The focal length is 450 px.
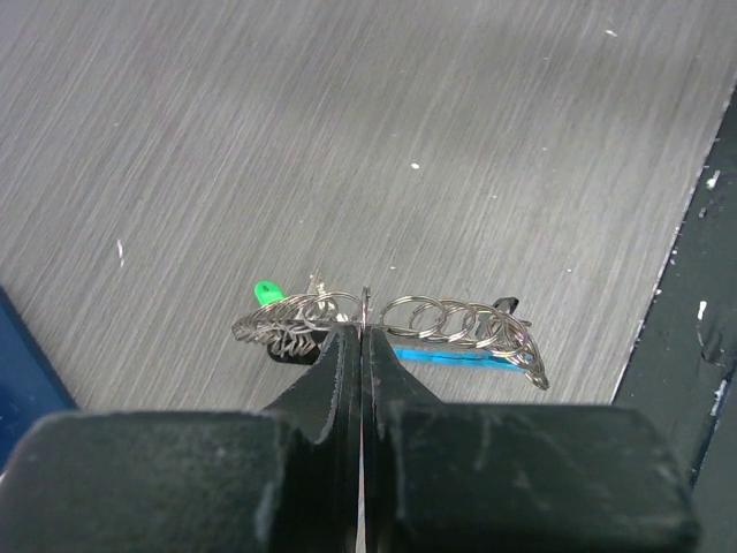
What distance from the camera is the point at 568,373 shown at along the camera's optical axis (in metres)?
0.302

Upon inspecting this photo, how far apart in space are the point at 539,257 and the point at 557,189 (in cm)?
5.3

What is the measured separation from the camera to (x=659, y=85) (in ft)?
1.094

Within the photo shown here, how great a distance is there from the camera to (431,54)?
35.6cm

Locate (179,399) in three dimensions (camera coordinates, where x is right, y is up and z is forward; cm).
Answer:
(-13.8, -8.7, 32.5)

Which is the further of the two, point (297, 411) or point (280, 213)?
point (280, 213)

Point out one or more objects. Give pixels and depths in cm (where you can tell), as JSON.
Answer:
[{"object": "keyring", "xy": [448, 320]}, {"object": "table", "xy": [346, 138], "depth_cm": 35.0}, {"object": "green tag", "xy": [268, 294]}]

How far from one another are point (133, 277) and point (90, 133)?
0.133 meters

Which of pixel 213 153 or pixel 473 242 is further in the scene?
pixel 213 153

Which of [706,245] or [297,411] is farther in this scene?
[706,245]

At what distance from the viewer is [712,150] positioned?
0.320m

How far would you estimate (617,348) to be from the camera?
302 mm

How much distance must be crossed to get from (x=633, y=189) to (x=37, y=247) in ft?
1.506

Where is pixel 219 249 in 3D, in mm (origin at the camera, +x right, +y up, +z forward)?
(-114, 22, 343)

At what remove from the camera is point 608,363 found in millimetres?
301

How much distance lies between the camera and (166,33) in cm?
38.4

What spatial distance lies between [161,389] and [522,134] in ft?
1.070

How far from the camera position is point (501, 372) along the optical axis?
0.306 m
